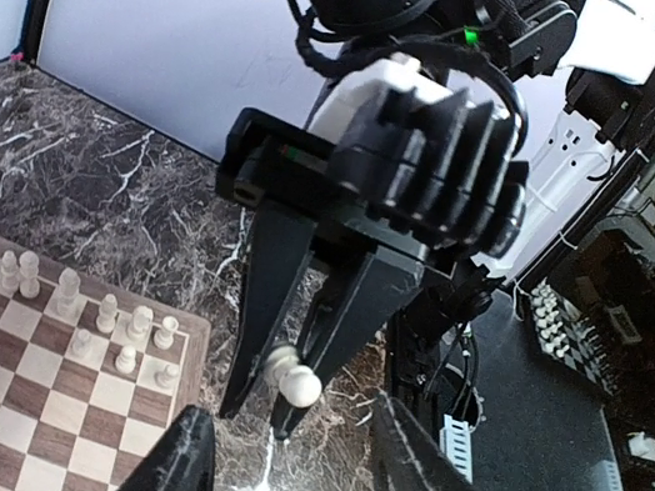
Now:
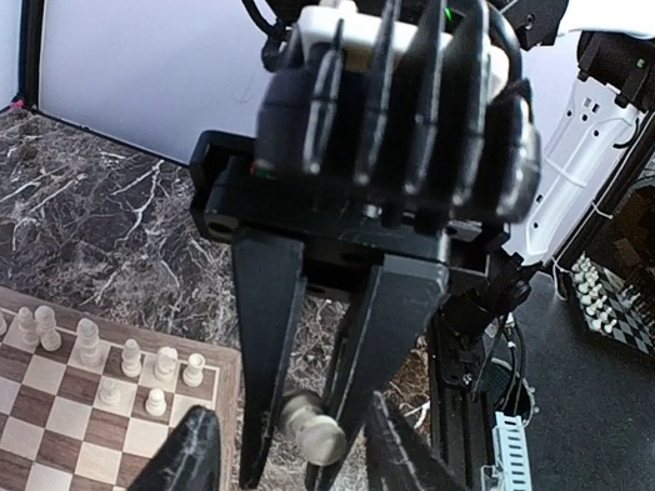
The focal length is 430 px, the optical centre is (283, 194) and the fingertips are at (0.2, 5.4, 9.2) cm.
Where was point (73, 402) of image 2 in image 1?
[45, 350]
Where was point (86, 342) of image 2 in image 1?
[66, 293]
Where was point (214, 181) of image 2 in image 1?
[248, 155]
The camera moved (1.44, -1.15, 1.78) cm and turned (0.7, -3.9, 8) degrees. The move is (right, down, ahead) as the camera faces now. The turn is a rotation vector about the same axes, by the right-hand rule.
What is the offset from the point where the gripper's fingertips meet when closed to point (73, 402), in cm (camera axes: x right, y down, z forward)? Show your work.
In image 1: (45, 350)
Lens distortion: too large to triangulate
Depth by eye ≈ 27.7 cm
Right of the camera ≈ -16.2 cm
Down from the camera ≈ 16.0 cm
Offset = (right, down, depth) - fingertips = (-16.2, 16.0, 27.7) - (0.2, 5.4, 9.2) = (-16.4, 10.6, 18.5) cm
Between the fingers? no
